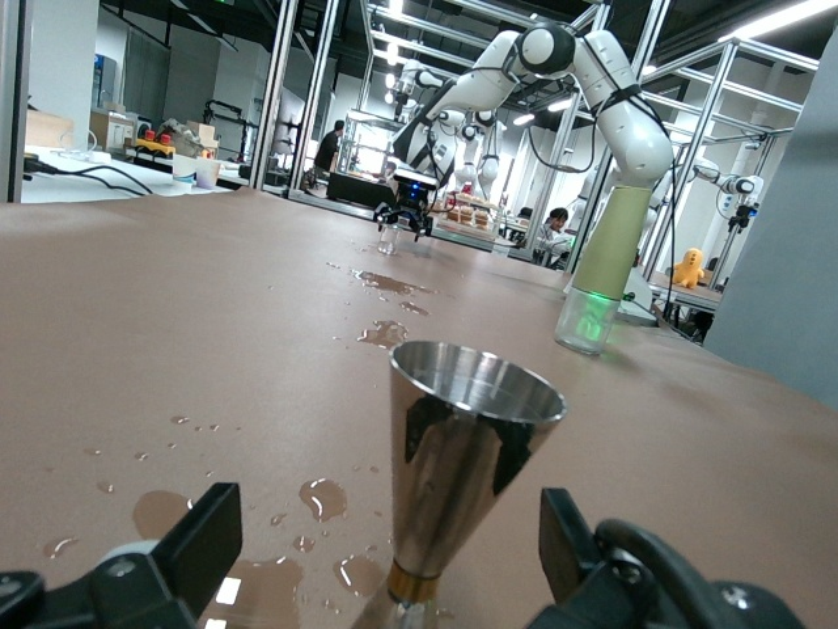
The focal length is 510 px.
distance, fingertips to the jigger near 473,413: 71 millimeters.
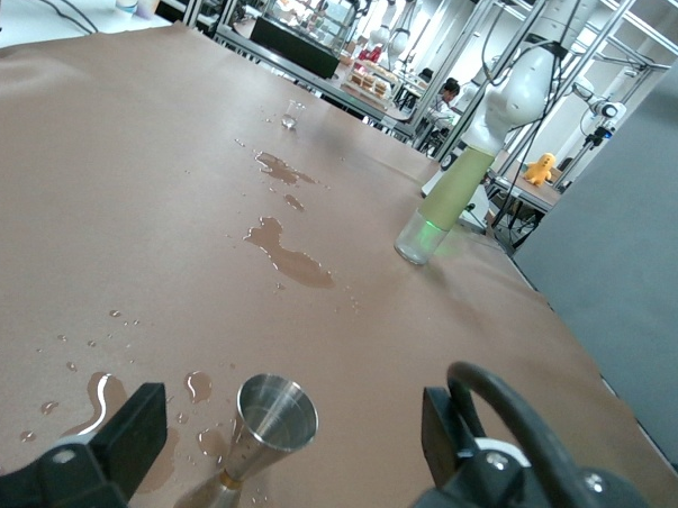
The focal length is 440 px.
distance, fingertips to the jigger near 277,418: 90 millimeters.
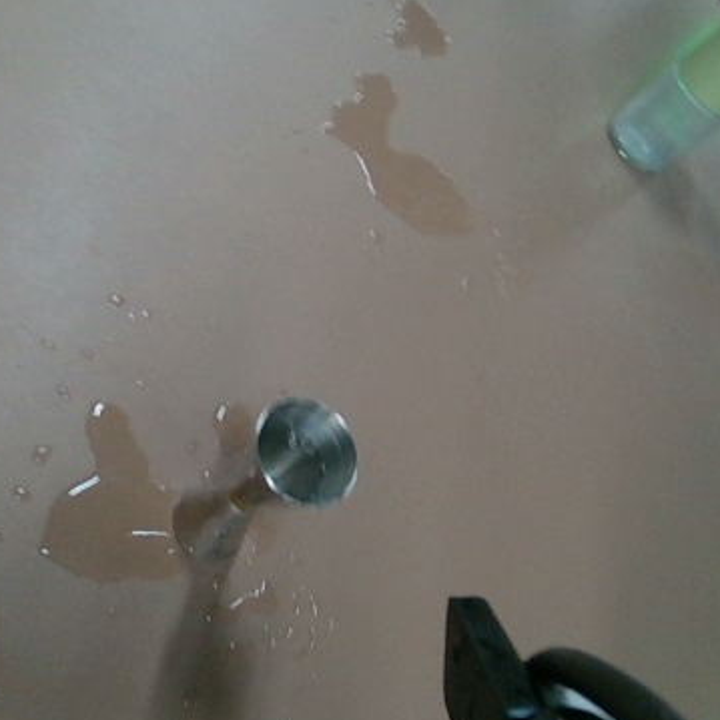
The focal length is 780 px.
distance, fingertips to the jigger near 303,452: 172 millimeters.
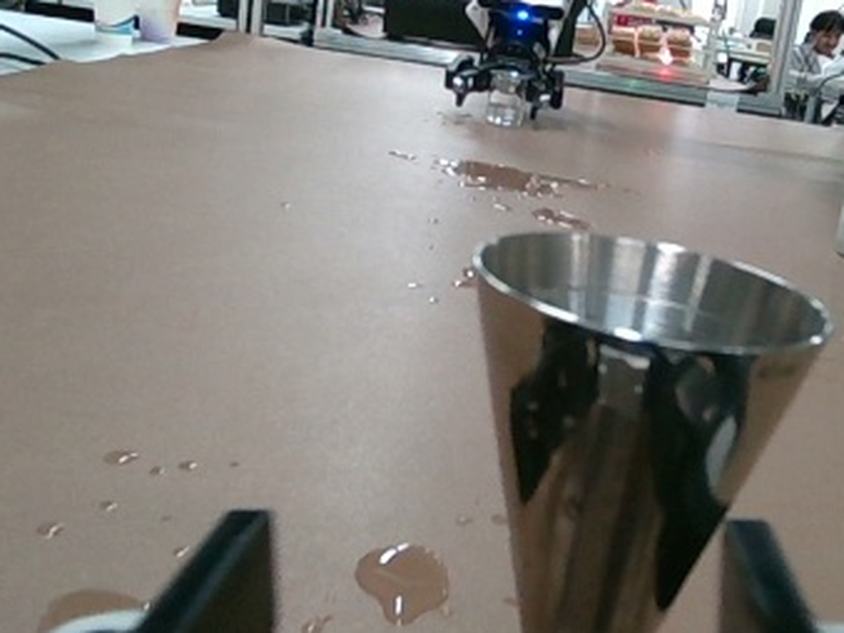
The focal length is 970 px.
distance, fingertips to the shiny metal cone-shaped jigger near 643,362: 76 millimeters.
